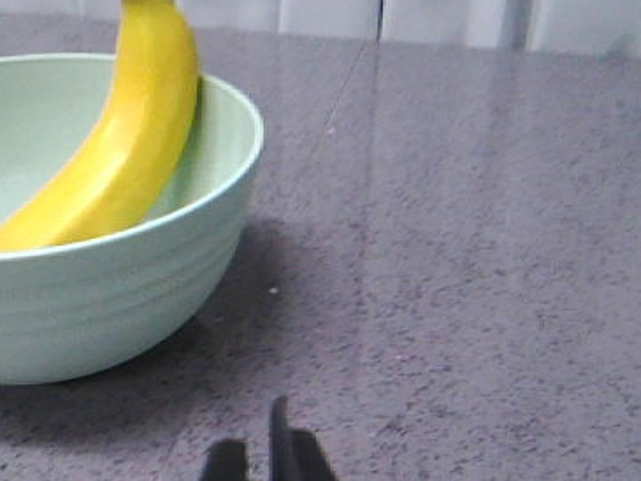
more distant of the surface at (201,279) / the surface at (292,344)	The surface at (292,344).
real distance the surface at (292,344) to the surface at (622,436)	14 cm.
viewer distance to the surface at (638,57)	74 cm.
